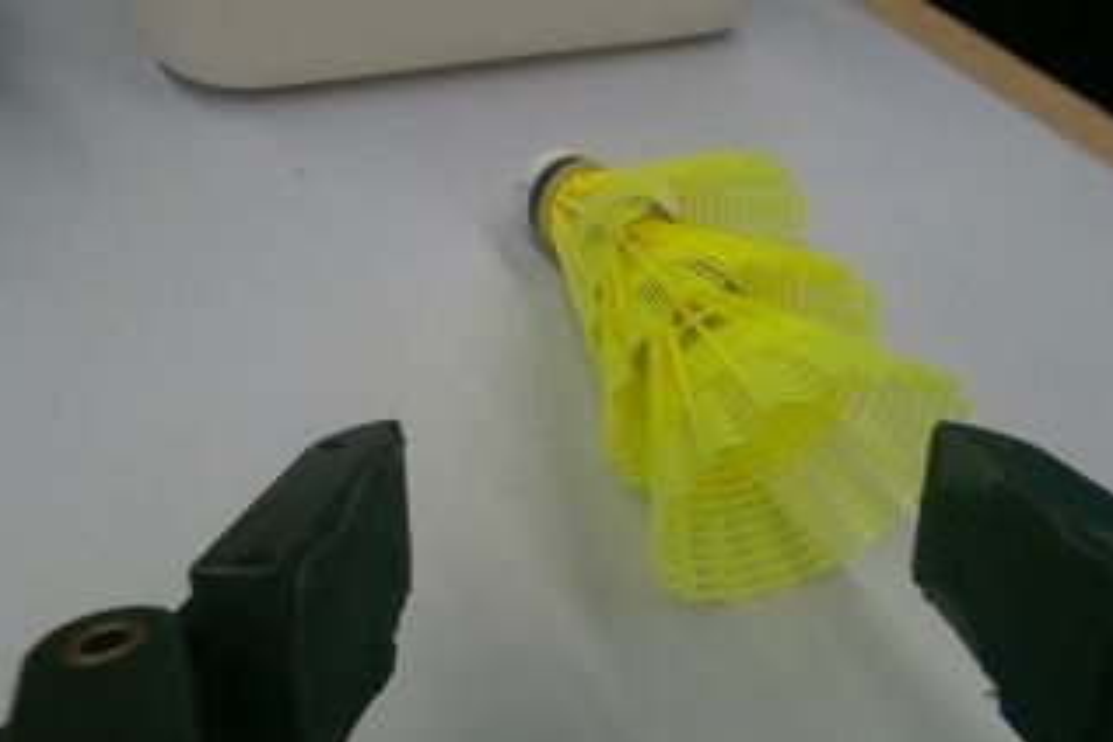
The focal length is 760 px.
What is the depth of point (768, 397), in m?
0.130
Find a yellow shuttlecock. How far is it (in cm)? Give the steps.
Pixel: (771, 446)
Edge pixels: (678, 162), (838, 562)
Span in pixels = √((838 − 678)² + (562 − 162)²) = 431 px
Real span ≈ 9.7 cm
Depth = focal length × real span ÷ span in pixels = 760 × 9.7 ÷ 431 = 17.1 cm
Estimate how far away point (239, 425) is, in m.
0.171
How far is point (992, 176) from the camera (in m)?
0.291
